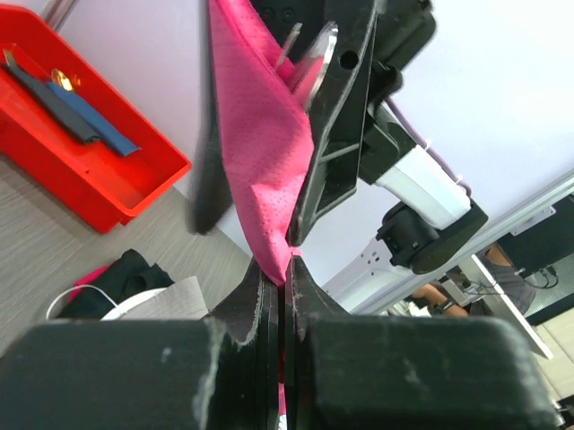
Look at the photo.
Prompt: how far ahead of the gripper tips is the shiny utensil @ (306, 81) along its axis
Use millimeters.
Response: 16 millimetres

